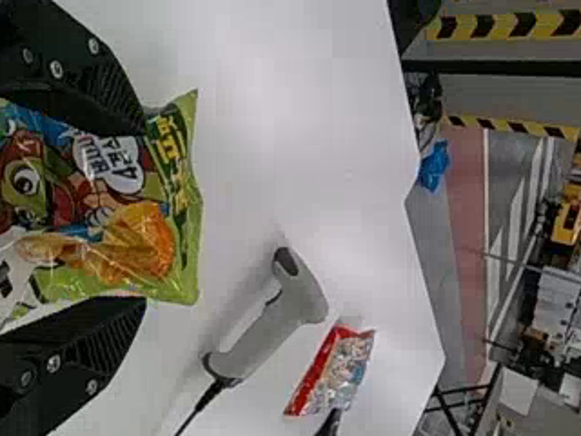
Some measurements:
Q1. Looking at this photo, what's the depth of point [344, 57]?
A1. Around 18.7 inches.

Q2. Looking at this photo, what's the depth of point [260, 246]?
A2. Around 17.5 inches.

Q3. Looking at this photo, what's the depth of point [476, 191]?
A3. Around 153.1 inches.

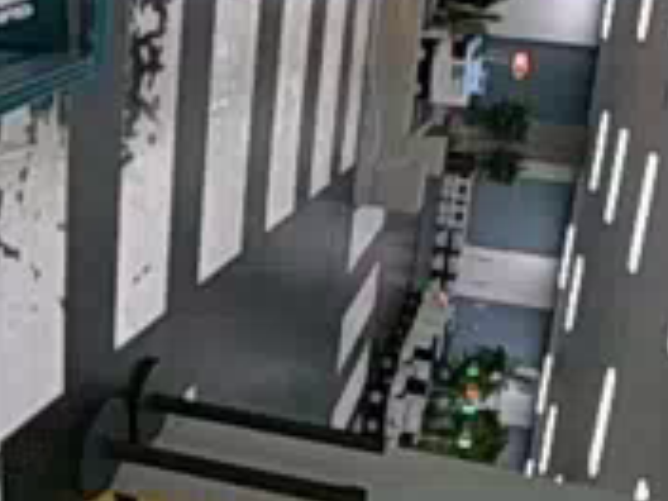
Q4. Looking at this photo, what's the depth of point [411, 487]?
A4. Around 118.8 inches.

Q5. Looking at this photo, what's the depth of point [316, 400]?
A5. Around 252.0 inches.

Q6. Looking at this photo, what's the depth of point [100, 96]?
A6. Around 91.4 inches.

